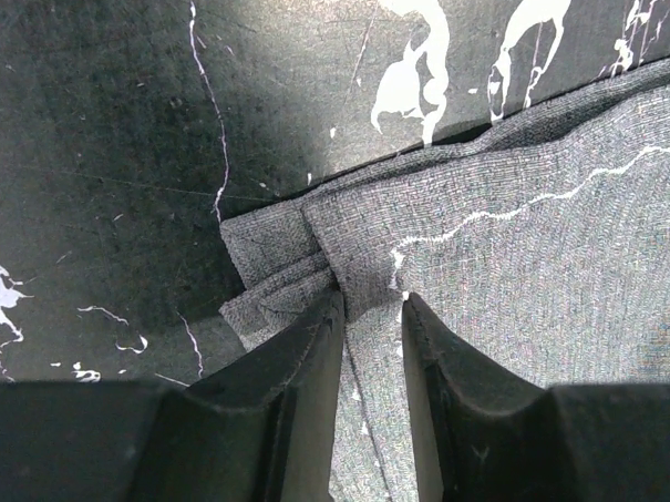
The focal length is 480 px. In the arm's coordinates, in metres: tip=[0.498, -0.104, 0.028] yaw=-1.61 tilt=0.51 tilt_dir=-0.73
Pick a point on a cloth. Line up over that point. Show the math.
Cloth: pixel (619, 238)
Going straight down, the gripper lands at: (366, 291)
Error right in the image ≈ 0.098 m
Error up in the image ≈ 0.004 m
Image right, in the arm's axes = (cos(yaw), sin(yaw)) = (cos(-1.61), sin(-1.61)) = (-0.039, -0.999)
Image up, in the arm's axes = (-sin(yaw), cos(yaw)) = (0.999, -0.039)
Move = error right × image right + error up × image up = 0.098 × (-0.039, -0.999) + 0.004 × (0.999, -0.039) = (0.000, -0.098) m
Goal = tip + move = (0.498, -0.104) + (0.000, -0.098) = (0.498, -0.202) m
Distance to move = √(0.000² + (-0.098)²) = 0.098 m
Already lined up (within 0.02 m)? 0.098 ≥ 0.02, so no
